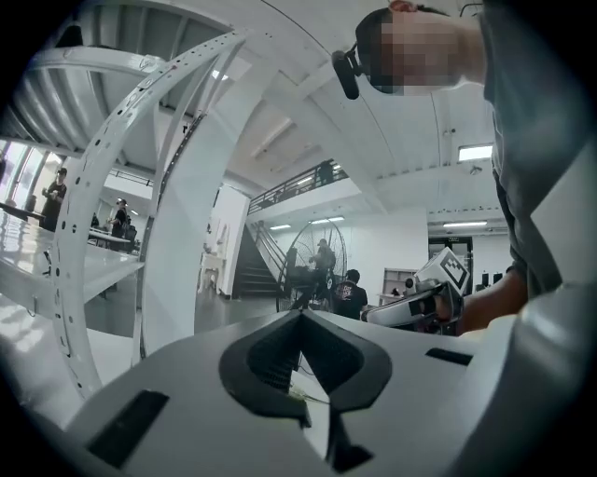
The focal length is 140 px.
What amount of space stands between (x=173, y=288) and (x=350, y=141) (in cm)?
244.9

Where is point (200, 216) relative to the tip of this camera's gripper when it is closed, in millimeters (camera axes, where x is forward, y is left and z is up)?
(456, 451, 162)

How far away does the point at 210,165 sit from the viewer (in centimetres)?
58.1

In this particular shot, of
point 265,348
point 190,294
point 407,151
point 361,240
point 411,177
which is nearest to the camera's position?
point 265,348

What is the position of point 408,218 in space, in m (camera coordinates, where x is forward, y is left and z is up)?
(2.786, -2.634, 0.516)

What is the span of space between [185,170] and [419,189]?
135.11 inches

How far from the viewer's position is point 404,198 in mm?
2609

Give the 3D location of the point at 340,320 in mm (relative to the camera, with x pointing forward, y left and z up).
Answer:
(90, -32, -57)

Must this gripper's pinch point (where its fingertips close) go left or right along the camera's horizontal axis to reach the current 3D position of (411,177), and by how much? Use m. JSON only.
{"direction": "right", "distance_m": 2.035}

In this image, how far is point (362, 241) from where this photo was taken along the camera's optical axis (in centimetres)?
335.6

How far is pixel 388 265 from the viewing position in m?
2.84

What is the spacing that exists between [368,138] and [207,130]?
2010 mm

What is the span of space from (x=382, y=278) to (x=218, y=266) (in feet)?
11.84

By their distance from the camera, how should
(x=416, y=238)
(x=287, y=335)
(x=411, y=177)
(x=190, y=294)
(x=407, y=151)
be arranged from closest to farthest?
(x=287, y=335), (x=190, y=294), (x=407, y=151), (x=411, y=177), (x=416, y=238)

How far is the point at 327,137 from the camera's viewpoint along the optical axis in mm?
1532

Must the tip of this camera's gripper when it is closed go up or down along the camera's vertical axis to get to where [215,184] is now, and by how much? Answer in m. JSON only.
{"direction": "up", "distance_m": 0.329}

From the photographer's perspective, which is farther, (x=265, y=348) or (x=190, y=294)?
(x=190, y=294)

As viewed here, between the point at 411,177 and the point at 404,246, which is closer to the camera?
the point at 411,177

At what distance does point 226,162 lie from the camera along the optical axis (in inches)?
25.51

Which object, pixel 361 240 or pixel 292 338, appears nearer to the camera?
pixel 292 338

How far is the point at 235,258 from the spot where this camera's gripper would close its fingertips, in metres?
2.78

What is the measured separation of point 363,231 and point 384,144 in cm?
218.0

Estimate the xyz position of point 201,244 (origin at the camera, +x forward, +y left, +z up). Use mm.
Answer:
(575, 442, -20)

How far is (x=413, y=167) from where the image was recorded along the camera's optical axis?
1.83 metres

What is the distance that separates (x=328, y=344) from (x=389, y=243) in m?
3.60

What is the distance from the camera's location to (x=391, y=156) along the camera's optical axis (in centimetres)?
177.6

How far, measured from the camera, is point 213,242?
2.94m
